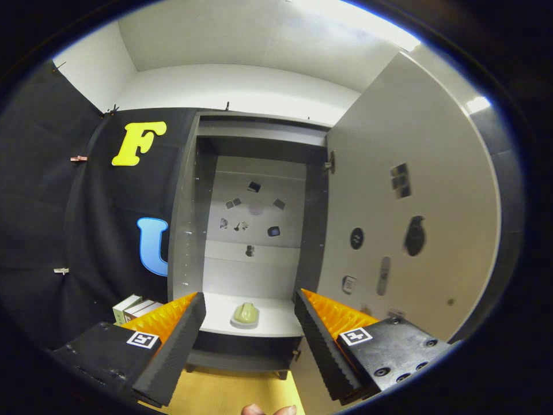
What's the range from the camera to the boxes located at (135, 308) (mm)? Tell me briefly.
Close to 387 millimeters.

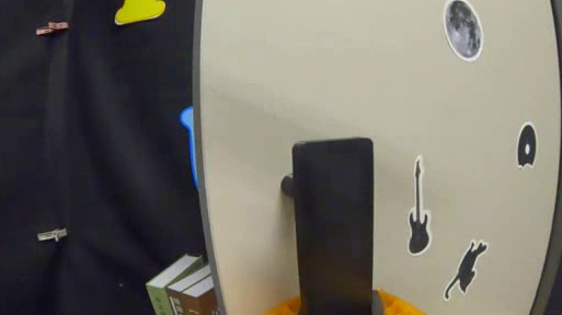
What's the range from the camera to pixel (64, 196) (mm)? Tell me briefly.
Close to 904 millimeters.

